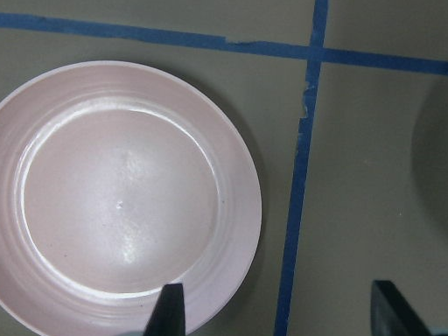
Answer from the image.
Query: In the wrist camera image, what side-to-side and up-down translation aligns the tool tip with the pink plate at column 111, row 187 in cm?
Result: Left: 11.0 centimeters, up: 1.8 centimeters
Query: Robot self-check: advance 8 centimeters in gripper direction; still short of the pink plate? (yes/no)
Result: Yes
